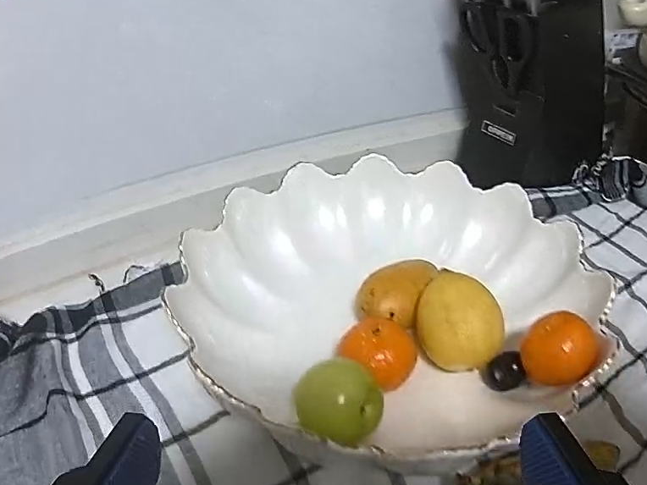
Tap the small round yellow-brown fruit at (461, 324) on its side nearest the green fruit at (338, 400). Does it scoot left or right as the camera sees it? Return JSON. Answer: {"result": "right"}
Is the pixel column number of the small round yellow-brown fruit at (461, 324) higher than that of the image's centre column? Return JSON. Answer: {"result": "yes"}
